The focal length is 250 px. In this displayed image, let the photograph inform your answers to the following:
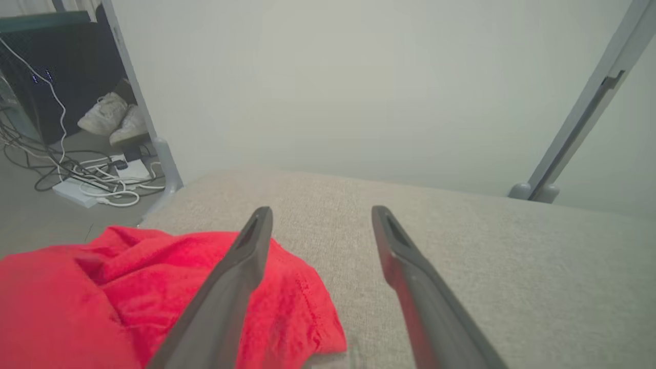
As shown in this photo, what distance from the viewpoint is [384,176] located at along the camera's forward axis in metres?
0.65

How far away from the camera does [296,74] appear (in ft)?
1.75

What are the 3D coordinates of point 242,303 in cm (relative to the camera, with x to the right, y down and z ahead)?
(-2.4, 3.1, 7.2)

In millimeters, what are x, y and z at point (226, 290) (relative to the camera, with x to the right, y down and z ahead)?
(-27, 25, 67)

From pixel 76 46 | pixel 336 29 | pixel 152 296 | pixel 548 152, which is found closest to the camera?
pixel 152 296

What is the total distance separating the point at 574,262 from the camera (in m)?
0.24

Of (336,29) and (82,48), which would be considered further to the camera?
(82,48)

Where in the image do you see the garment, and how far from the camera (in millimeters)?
(128, 287), 144 millimeters

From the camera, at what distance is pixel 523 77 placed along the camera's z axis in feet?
1.53

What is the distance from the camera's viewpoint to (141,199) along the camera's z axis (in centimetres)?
86.0

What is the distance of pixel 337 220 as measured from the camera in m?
0.28

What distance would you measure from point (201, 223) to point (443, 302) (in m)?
0.27

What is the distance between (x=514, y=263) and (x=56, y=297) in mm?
330

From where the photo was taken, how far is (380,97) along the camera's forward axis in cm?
53.4

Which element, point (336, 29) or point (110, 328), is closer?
point (110, 328)

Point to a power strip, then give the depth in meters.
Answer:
(93, 180), 0.899 meters

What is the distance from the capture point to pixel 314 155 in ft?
2.12

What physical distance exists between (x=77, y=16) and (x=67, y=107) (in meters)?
0.42

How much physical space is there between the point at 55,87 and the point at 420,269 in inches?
67.57
